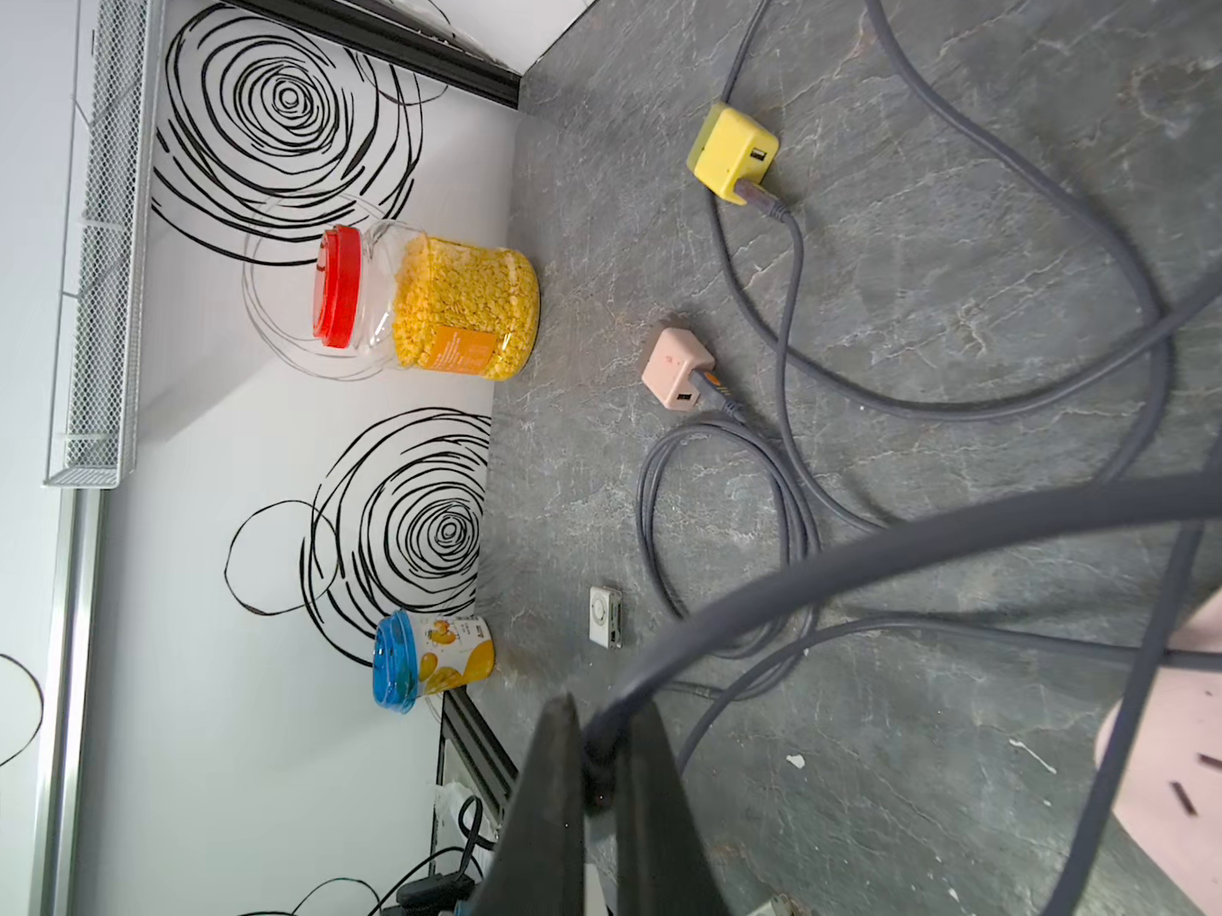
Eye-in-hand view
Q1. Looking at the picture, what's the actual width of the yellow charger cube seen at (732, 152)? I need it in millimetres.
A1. 47 millimetres

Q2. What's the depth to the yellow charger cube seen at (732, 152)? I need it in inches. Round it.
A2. 13 inches

